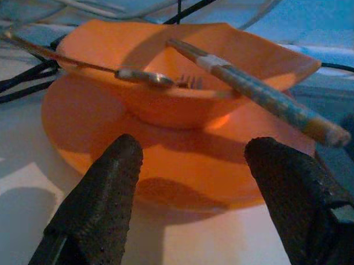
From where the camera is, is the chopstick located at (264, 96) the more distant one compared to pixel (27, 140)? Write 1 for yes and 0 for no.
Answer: 0
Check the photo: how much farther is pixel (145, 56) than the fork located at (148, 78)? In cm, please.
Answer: 11.5 centimeters.
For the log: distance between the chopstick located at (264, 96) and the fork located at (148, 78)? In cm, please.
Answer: 4.8 centimeters.
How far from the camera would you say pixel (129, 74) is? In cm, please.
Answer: 9.9 centimeters.
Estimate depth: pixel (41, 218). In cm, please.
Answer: 11.7 centimeters.
